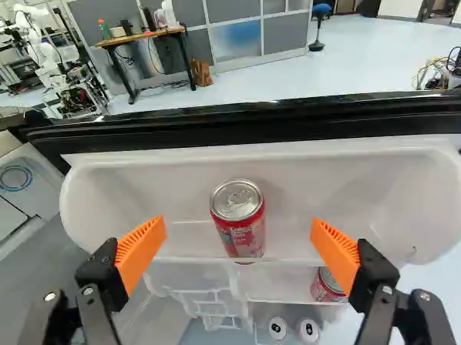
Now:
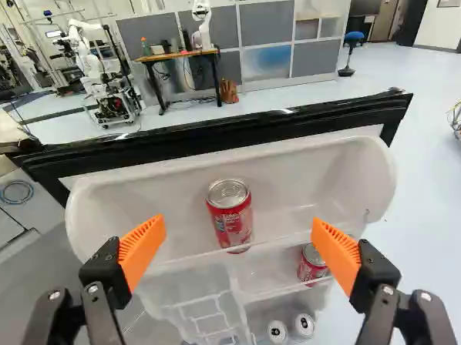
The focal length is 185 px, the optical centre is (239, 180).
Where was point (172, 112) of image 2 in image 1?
[143, 99]
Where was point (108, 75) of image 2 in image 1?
[64, 65]
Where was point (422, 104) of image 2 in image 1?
[389, 73]
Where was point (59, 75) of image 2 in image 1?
[9, 70]
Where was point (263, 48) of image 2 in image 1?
[232, 24]
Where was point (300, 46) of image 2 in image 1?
[269, 21]
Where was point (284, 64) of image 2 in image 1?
[254, 41]
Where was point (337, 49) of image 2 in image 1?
[306, 23]
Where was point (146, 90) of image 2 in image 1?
[111, 78]
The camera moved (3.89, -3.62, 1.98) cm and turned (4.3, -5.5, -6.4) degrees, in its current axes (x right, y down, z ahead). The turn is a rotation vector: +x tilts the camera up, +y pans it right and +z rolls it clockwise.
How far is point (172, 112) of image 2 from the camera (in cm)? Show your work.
Same point in image 1: (143, 99)
Lens distortion: small
With the camera's turn undone = (143, 99) rotated by (-4.3, 5.5, 6.4) degrees = (175, 109)
Parallax in x = 175 - 172 = 3 px, too small to triangulate
Depth ≈ 268.8 cm
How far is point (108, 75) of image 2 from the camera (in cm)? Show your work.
Same point in image 1: (64, 65)
Lens distortion: too large to triangulate
Depth ≈ 223.5 cm
